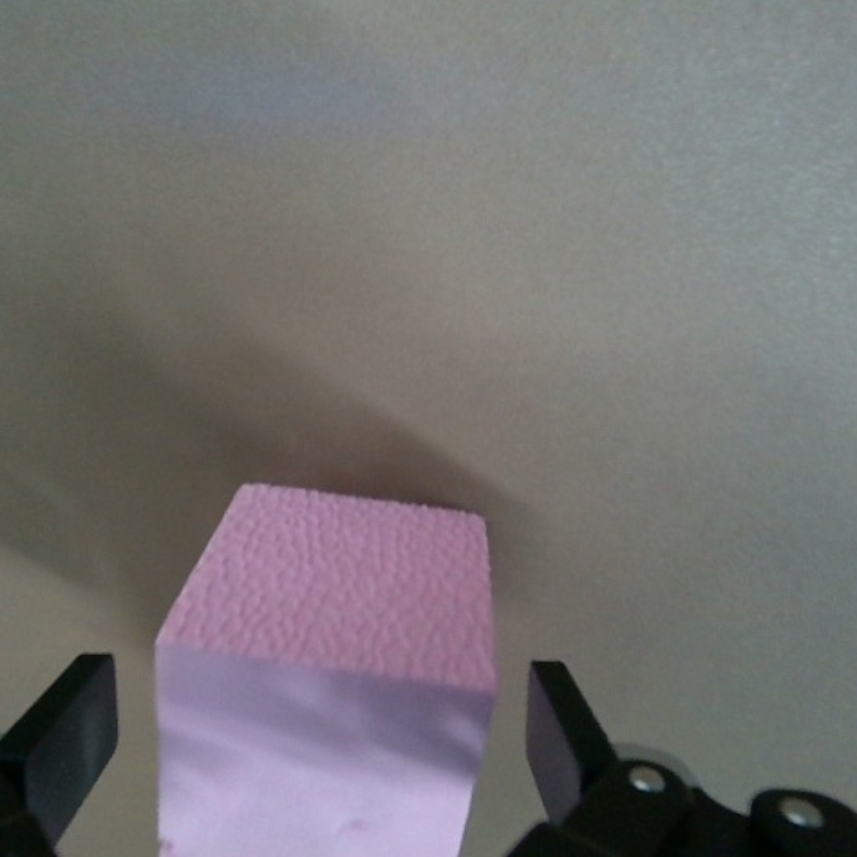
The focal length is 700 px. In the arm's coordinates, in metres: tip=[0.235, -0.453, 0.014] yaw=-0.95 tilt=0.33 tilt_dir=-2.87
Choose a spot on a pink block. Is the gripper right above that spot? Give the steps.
Pink block: at (328, 642)
Where the gripper would land: (323, 695)
Offset right in the image ≈ 0.008 m
Offset up in the image ≈ 0.041 m
Image right, in the arm's axes = (cos(yaw), sin(yaw)) = (cos(-0.95), sin(-0.95)) = (0.582, -0.813)
Image up, in the arm's axes = (-sin(yaw), cos(yaw)) = (0.813, 0.582)
Move = offset right * image right + offset up * image up = 0.008 * (0.582, -0.813) + 0.041 * (0.813, 0.582) = (0.038, 0.017) m
New position = tip + move = (0.235, -0.453) + (0.038, 0.017) = (0.273, -0.436) m
Length of the move = sqrt(0.038^2 + 0.017^2) = 0.042 m
Lined up (within 0.02 m)? 0.042 >= 0.02, so no
